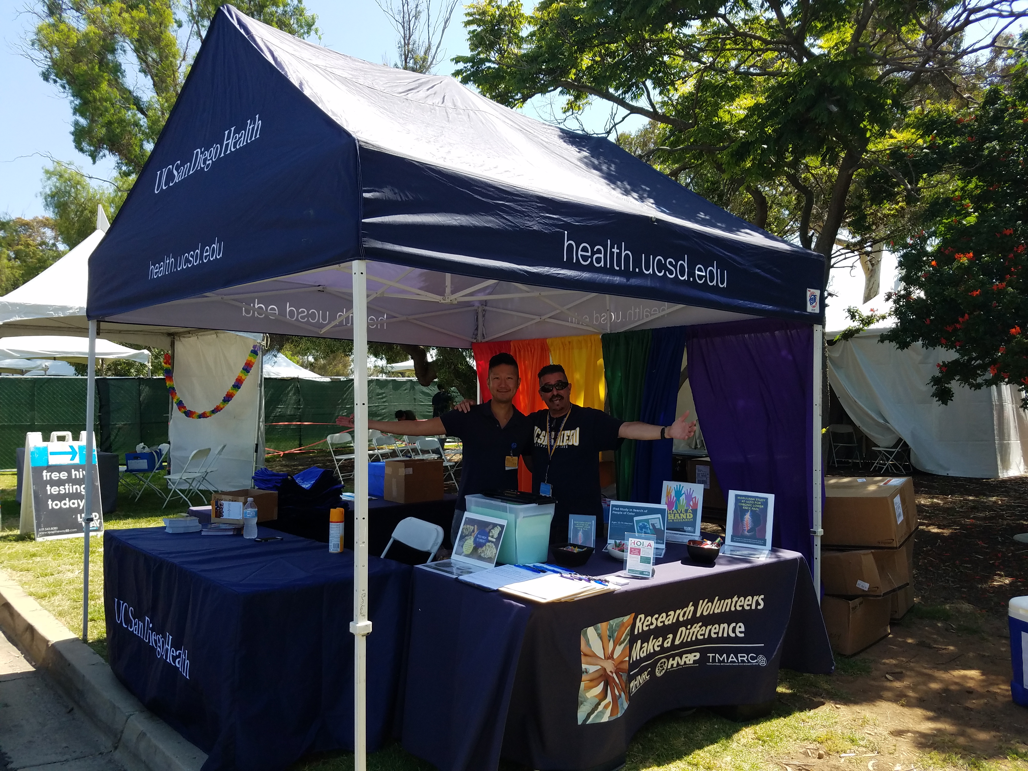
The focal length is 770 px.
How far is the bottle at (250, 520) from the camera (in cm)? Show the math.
Edges: (250, 497), (250, 538)
Actual size: about 21.5 cm
Size in pixels = 538 - 497 = 41 px
Distance = focal length * actual size / size in pixels = 770 * 21.5 / 41 = 403.8 cm
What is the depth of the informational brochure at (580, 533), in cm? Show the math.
Edges: (582, 514), (582, 545)
Actual size: about 14.2 cm
Size in pixels = 545 - 514 = 31 px
Distance = focal length * actual size / size in pixels = 770 * 14.2 / 31 = 352.7 cm
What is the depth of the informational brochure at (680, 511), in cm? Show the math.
Edges: (682, 482), (682, 542)
Actual size: about 30.2 cm
Size in pixels = 542 - 482 = 60 px
Distance = focal length * actual size / size in pixels = 770 * 30.2 / 60 = 387.6 cm
